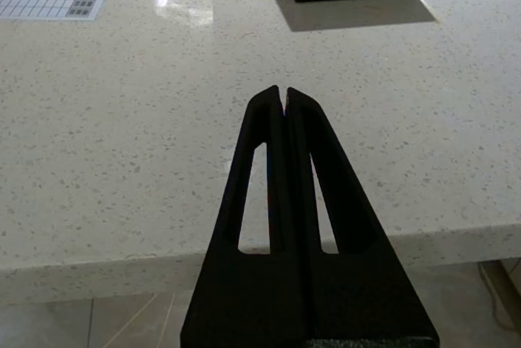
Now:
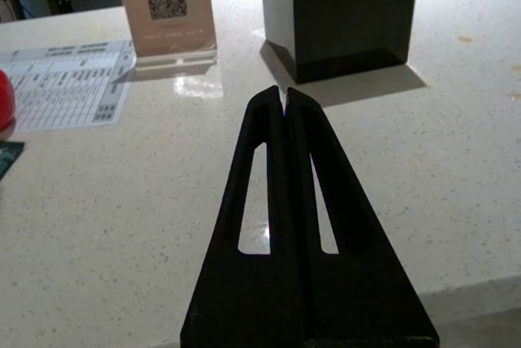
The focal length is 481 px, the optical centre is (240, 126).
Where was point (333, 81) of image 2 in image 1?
[336, 4]
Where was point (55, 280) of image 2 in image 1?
[9, 180]
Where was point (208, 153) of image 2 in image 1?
[192, 63]
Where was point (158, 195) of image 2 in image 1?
[133, 101]
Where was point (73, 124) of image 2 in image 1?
[43, 16]
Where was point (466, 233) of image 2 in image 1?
[466, 176]
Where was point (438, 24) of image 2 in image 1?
out of view
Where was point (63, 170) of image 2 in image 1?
[28, 64]
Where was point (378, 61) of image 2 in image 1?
out of view
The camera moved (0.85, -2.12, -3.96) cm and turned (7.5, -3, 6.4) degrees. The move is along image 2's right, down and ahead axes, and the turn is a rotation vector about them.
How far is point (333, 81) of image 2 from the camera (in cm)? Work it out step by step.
Match in image 1: (336, 4)
Lens distortion: small
With the camera's turn undone = (336, 4) rotated by (-7.5, 3, -6.4) degrees = (349, 57)
Disparity in y = 57 − 81 = -24 px
Pixels from centre = 57 − 126 = -69 px
Depth = (focal length × move down − pixels from centre × move ahead) / disparity = (481 × (-2.12) − (-69) × (-3.96)) / (-24) = (-1019.72 − 273.24) / (-24) = -1292.96 / (-24) = 53.9 cm
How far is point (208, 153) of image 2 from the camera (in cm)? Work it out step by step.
Match in image 1: (192, 63)
Lens distortion: small
With the camera's turn undone = (192, 63) rotated by (-7.5, 3, -6.4) degrees = (214, 131)
Disparity in y = 131 − 153 = -22 px
Pixels from centre = 131 − 126 = 5 px
Depth = (focal length × move down − pixels from centre × move ahead) / disparity = (481 × (-2.12) − 5 × (-3.96)) / (-22) = (-1019.72 − (-19.8)) / (-22) = -999.92 / (-22) = 45.5 cm
